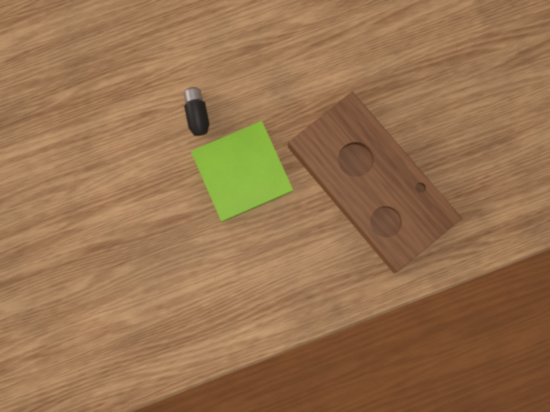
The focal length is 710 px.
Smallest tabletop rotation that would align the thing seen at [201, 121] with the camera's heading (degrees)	14
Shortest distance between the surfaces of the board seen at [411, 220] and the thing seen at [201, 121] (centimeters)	6.9
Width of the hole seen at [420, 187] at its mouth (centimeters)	0.9
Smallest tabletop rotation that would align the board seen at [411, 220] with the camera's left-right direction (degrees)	51
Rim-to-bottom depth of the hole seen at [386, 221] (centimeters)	0.7
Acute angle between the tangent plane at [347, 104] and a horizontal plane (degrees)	0
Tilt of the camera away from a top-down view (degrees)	9
